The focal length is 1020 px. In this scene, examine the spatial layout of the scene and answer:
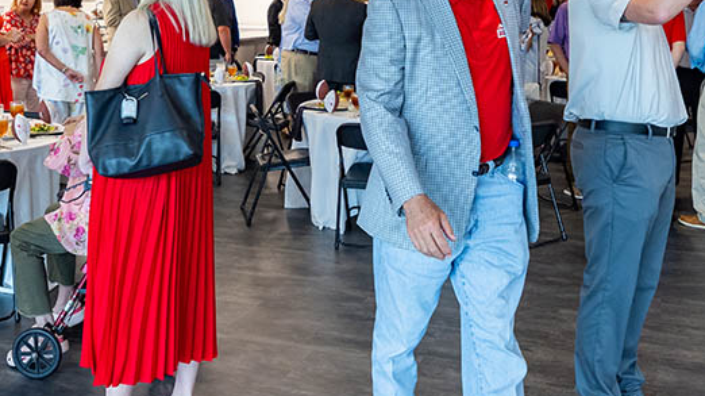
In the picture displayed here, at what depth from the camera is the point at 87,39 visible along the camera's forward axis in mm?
7457

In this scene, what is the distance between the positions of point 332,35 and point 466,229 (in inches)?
229

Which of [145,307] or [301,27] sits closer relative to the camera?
[145,307]

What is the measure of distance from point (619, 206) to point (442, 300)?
2223 millimetres

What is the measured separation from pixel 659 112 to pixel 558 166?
6748 millimetres

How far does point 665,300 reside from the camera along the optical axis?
17.1 feet

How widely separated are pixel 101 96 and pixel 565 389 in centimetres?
207

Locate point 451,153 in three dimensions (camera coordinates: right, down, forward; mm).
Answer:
(251, -112, 2554)

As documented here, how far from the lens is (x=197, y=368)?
158 inches

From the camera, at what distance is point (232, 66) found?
9713 millimetres

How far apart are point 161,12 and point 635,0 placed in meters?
1.45

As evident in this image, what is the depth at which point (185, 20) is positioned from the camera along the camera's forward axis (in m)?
3.31

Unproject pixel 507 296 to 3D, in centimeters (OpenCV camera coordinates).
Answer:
(40, 25, 260)

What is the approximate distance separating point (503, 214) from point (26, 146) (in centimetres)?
342

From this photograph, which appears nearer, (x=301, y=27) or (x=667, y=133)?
(x=667, y=133)

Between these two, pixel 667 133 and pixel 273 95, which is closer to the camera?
pixel 667 133

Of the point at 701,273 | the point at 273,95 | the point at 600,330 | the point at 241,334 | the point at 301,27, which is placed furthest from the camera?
the point at 273,95

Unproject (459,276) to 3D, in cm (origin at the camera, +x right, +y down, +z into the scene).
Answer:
(28, 20, 265)

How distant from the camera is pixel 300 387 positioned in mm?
4051

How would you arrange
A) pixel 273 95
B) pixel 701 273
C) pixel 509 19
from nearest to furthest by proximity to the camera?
1. pixel 509 19
2. pixel 701 273
3. pixel 273 95

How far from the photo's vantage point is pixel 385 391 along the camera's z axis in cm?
299

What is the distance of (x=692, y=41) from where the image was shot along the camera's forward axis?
689cm

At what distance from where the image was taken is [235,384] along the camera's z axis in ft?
13.5
